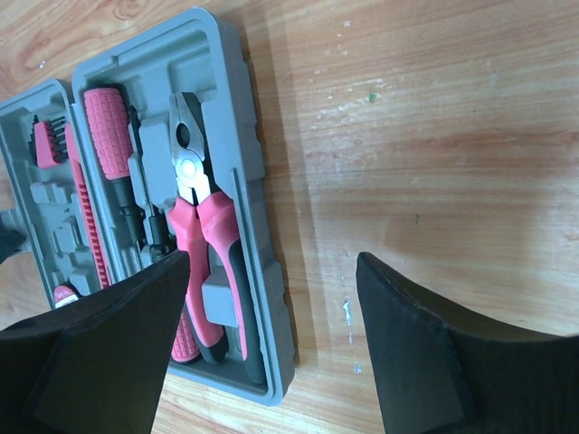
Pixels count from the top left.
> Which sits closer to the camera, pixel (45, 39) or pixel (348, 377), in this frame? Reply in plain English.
Between pixel (45, 39) and pixel (348, 377), the one that comes first in depth is pixel (348, 377).
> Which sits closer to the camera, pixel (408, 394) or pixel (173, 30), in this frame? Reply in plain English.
Between pixel (408, 394) and pixel (173, 30), the one that comes first in depth is pixel (408, 394).
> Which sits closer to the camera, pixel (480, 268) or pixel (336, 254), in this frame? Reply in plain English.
Between pixel (480, 268) and pixel (336, 254), the one that comes first in depth is pixel (480, 268).
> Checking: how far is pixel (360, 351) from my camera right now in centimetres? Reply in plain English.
The z-distance from the camera to pixel (360, 351) is 18.0 centimetres.
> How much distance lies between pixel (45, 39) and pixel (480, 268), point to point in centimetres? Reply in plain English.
Pixel (45, 39) and pixel (480, 268) sit about 32.0 centimetres from each other.
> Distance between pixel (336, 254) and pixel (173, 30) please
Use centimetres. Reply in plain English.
The actual distance between pixel (336, 254) and pixel (173, 30) is close to 13.5 centimetres.
